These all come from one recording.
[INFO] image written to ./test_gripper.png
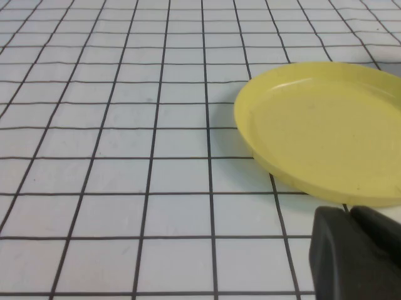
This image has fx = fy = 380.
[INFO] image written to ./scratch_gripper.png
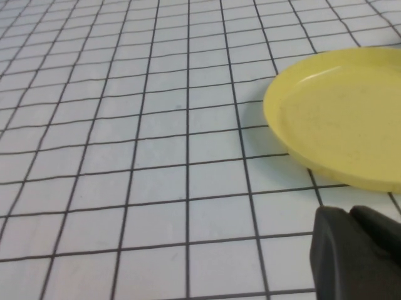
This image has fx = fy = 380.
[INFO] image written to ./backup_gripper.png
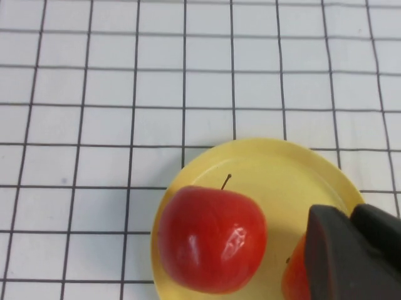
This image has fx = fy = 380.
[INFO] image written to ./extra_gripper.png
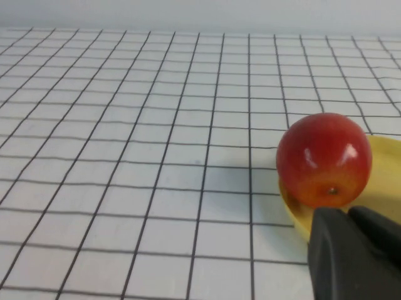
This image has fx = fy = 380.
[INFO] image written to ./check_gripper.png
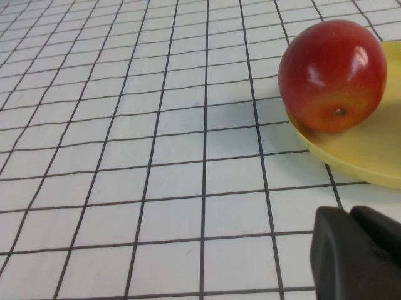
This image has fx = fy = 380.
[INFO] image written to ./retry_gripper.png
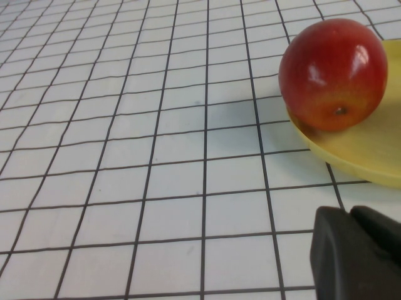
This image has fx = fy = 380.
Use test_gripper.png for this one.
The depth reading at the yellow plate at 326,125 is 14 in.
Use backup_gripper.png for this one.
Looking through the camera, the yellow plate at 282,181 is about 13 in away.
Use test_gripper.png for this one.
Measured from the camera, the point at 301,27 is 20 in away.
